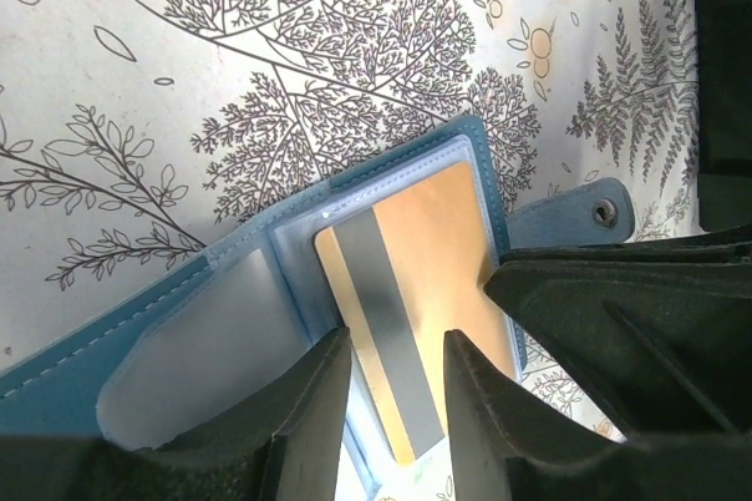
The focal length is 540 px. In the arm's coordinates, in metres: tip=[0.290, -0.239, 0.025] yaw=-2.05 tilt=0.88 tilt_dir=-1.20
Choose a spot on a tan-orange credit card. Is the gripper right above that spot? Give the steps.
Tan-orange credit card: at (405, 256)
Where the gripper would land: (389, 334)
Error right in the picture ≈ 0.006 m
Error up in the picture ≈ 0.021 m
Picture right, in the arm's axes = (cos(yaw), sin(yaw)) = (cos(-2.05), sin(-2.05)) = (-0.461, -0.887)
Picture up, in the arm's axes = (-sin(yaw), cos(yaw)) = (0.887, -0.461)
Move = error right × picture right + error up × picture up = 0.006 × (-0.461, -0.887) + 0.021 × (0.887, -0.461) = (0.016, -0.015) m
New position = tip + move = (0.290, -0.239) + (0.016, -0.015) = (0.306, -0.254) m
Length of the move = √(0.016² + (-0.015)²) = 0.022 m
Lined up (within 0.02 m)? 0.022 ≥ 0.02, so no
